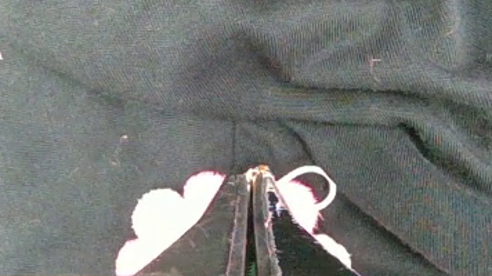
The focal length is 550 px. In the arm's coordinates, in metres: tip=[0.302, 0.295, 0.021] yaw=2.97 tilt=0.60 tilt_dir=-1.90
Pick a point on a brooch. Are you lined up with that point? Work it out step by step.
Brooch: at (166, 214)
Going straight down, the gripper lands at: (251, 186)
Error right in the picture: about -0.023 m
Error up in the picture: about -0.005 m
Picture right, in the arm's axes = (cos(yaw), sin(yaw)) = (cos(2.97), sin(2.97)) = (-0.985, 0.171)
Picture up, in the arm's axes = (-sin(yaw), cos(yaw)) = (-0.171, -0.985)
Move = error right * picture right + error up * picture up = -0.023 * (-0.985, 0.171) + (-0.005) * (-0.171, -0.985) = (0.024, 0.001) m
Goal = tip + move = (0.302, 0.295) + (0.024, 0.001) = (0.326, 0.296) m
Distance to move = sqrt(0.024^2 + 0.001^2) = 0.024 m
Lined up (within 0.02 m)? 0.024 >= 0.02, so no
